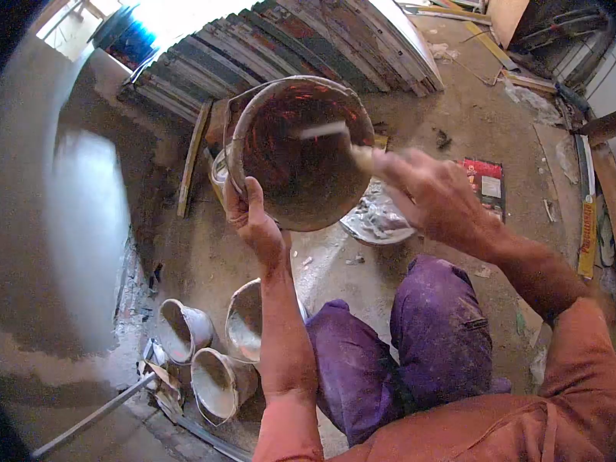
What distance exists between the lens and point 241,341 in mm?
650

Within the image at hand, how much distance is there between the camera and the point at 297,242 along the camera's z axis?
32.22 inches

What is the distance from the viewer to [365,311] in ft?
2.229

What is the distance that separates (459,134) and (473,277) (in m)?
0.521

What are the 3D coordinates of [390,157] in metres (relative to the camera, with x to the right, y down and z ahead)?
(0.091, -0.083, 0.244)

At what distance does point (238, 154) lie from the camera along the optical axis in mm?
289

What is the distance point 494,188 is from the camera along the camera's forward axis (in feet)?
1.925

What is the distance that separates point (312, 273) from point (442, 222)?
1.895ft

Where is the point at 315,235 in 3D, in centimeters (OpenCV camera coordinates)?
(2.5, 1.4, 80.6)

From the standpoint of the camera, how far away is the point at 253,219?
0.308 metres

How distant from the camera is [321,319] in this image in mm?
384

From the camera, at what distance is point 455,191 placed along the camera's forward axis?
20.7 centimetres

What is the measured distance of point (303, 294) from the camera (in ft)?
2.505

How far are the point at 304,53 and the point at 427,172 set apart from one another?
0.789 metres

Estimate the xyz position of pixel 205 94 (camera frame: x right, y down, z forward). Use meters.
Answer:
(-0.505, -0.660, 0.935)

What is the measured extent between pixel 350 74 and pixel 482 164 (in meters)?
0.584
